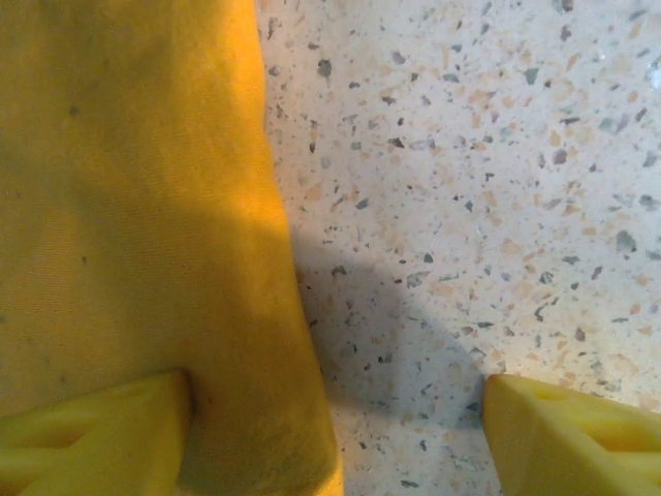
camera-to-spot at pixel (x=300, y=359) distance:
10 centimetres
distance from the spot at pixel (x=353, y=174) to the spot at pixel (x=524, y=273):
4 centimetres
the spot at pixel (x=524, y=273) z distance from camera:
8 centimetres
the spot at pixel (x=133, y=151) camera depth:
9 centimetres
the spot at pixel (x=447, y=299) camera depth:
9 centimetres
measured depth of the spot at pixel (x=202, y=302):
10 centimetres
